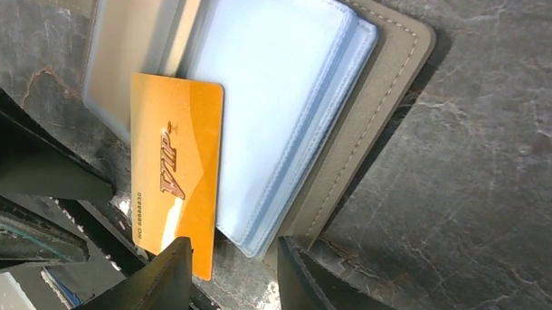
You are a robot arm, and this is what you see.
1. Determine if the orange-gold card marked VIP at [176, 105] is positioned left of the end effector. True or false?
true
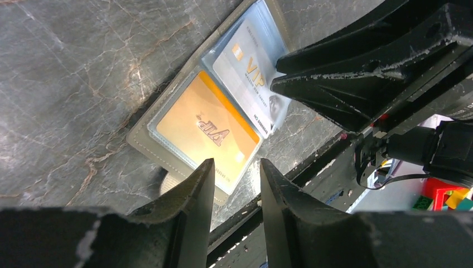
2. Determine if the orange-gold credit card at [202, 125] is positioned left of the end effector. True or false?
true
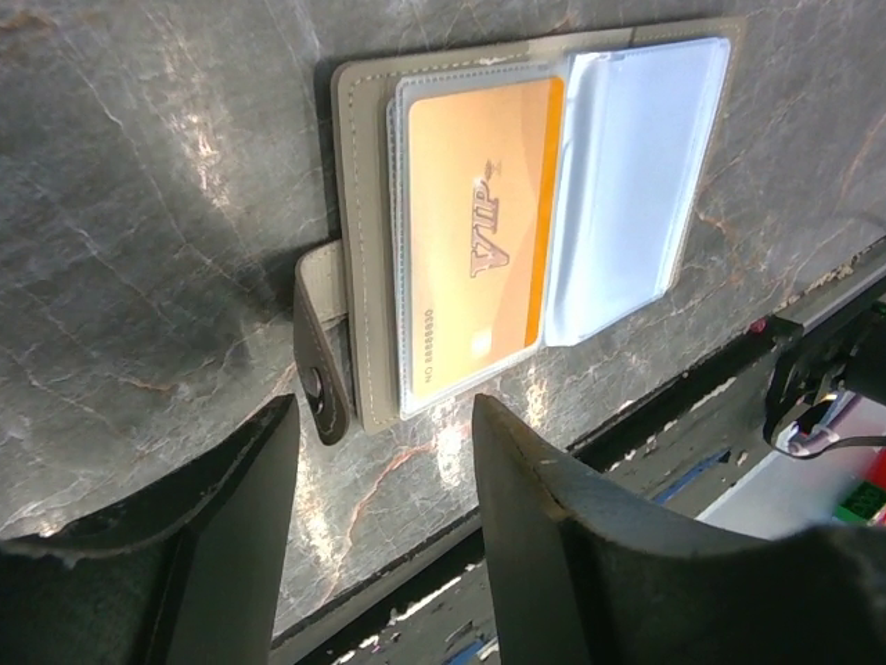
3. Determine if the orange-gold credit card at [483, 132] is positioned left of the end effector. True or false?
false
